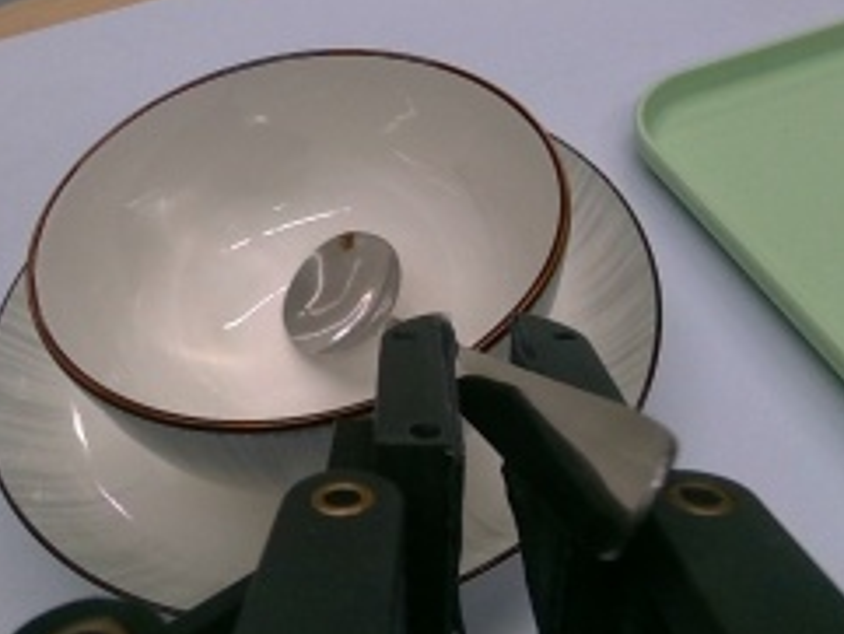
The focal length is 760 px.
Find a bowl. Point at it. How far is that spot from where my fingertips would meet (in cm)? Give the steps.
Where the fingertips would meet: at (464, 387), depth ≈ 11.4 cm
Bowl: at (302, 148), depth ≈ 20.4 cm
Ahead = object depth − fingertip depth = 20.4 − 11.4 = 9.0 cm
Right of the fingertips ≈ -3.6 cm
Down from the fingertips ≈ -5.8 cm
Total distance = √(ahead² + right² + down²) = √(9.0² + (-3.6)² + (-5.8)²) = 11.3 cm
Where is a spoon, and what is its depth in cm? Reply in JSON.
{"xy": [344, 281], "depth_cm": 20.3}
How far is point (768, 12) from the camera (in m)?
0.317
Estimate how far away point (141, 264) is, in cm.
18.9
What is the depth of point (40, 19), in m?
0.434
